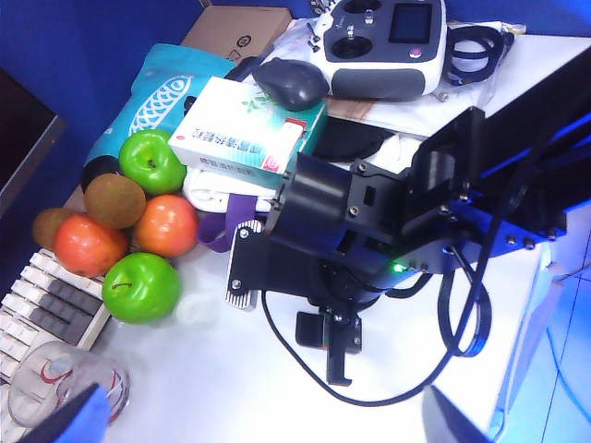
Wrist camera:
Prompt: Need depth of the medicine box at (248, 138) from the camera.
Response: 447mm

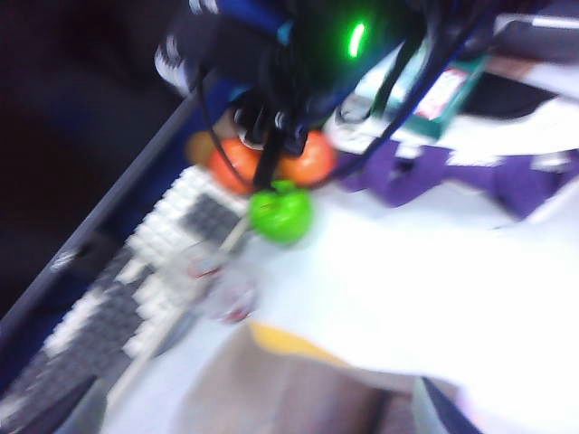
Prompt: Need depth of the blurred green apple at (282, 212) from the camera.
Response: 488mm

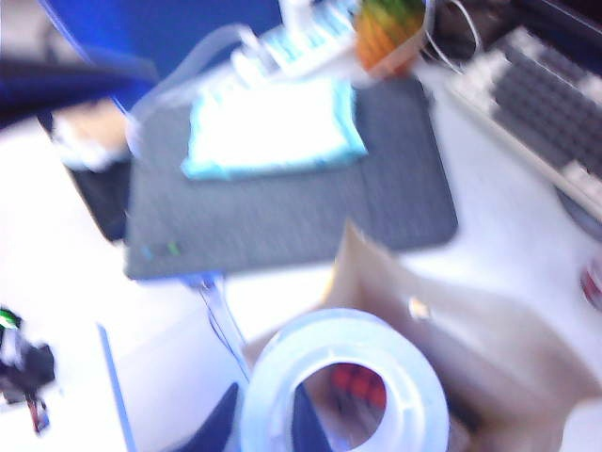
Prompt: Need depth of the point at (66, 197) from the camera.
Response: 1602mm

